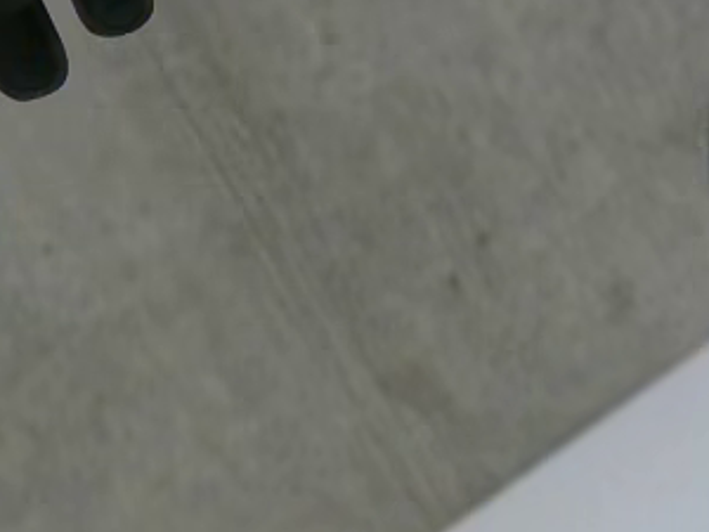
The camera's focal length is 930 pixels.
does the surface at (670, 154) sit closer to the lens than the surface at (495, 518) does No
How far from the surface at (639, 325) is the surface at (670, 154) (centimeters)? 14 cm
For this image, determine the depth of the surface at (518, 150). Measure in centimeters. 72 cm
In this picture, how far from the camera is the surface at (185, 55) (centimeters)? 66 cm
